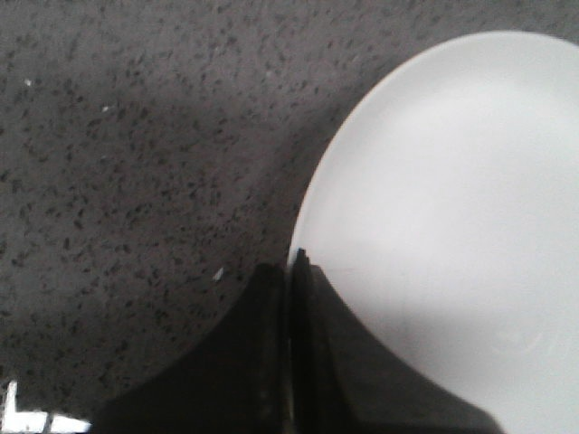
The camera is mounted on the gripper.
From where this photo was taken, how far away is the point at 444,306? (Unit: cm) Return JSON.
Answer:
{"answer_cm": 16.7}
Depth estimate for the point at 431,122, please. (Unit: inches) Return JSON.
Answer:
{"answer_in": 6.8}
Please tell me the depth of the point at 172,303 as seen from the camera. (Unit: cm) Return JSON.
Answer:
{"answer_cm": 14.1}
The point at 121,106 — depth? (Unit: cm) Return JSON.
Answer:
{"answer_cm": 14.8}
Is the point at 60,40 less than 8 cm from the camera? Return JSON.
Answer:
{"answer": false}
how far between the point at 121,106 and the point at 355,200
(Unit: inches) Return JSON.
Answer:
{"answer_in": 3.4}
